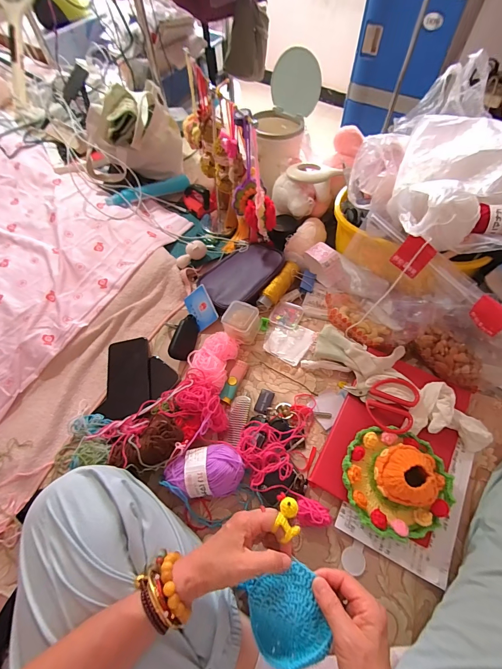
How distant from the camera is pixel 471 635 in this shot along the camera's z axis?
0.348m

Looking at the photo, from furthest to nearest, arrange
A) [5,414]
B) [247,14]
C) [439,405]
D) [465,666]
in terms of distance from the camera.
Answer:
[247,14] → [5,414] → [439,405] → [465,666]

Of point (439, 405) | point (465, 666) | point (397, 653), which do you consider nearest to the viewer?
point (465, 666)

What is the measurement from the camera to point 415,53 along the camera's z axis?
119.4 centimetres

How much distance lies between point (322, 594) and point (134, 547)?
0.212 metres

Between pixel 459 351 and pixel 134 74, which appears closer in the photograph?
pixel 459 351

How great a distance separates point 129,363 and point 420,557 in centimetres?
55.0

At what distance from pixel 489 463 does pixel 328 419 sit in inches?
10.08

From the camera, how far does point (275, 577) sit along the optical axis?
350 millimetres

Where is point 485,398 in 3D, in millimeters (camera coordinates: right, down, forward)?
(404, 110, 549)

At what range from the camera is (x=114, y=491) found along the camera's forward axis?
0.383 metres

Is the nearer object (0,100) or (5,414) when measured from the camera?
(5,414)

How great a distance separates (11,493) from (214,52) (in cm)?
159.5

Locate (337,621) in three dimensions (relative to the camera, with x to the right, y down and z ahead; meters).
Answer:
(0.084, 0.278, 0.308)

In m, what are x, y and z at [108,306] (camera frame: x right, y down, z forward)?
(-0.291, -0.057, 0.651)

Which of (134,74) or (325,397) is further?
(134,74)

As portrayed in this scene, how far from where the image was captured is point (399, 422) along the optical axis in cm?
50.9

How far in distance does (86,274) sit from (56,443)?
13.75 inches

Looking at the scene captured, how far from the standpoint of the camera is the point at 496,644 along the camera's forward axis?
1.088 feet

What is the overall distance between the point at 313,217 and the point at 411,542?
0.614m

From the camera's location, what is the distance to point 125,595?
33.6cm

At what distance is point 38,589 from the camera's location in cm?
33.2

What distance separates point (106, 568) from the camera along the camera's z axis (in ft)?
1.120
